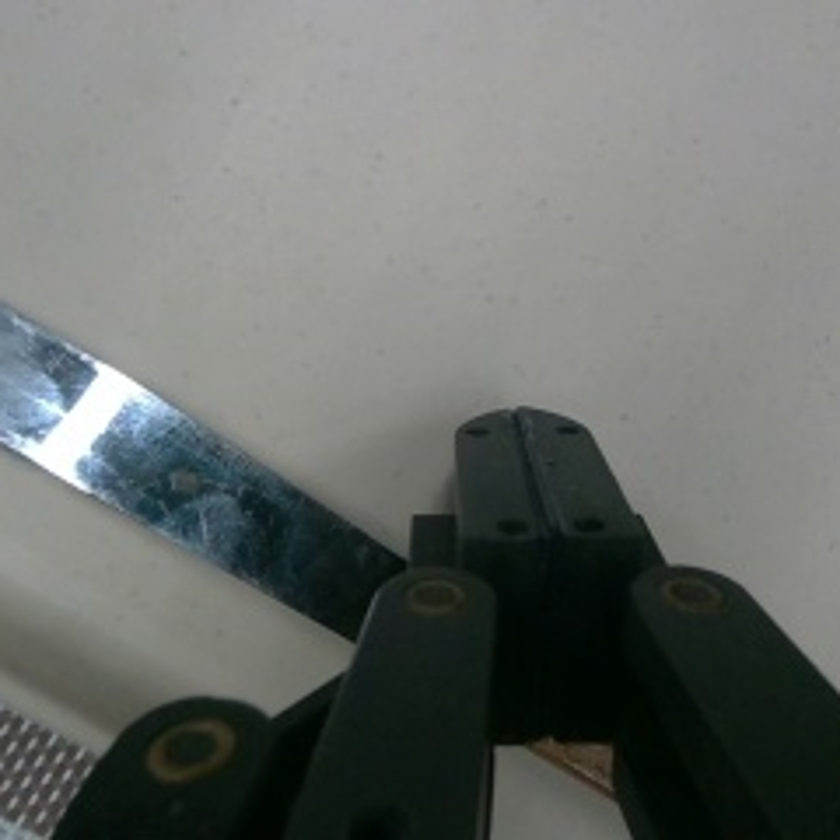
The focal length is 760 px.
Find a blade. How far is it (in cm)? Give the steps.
Location: (5, 376)
Opposite edges: (6, 447), (66, 344)
Span in pixels = √((66 - 6)² + (447 - 344)²) = 119 px
Physical span ≈ 1.5 cm
Distance = focal length × physical span / span in pixels = 760 × 1.5 / 119 = 9.6 cm
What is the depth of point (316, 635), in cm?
10.4
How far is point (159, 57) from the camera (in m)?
0.11
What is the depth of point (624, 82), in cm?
12.5
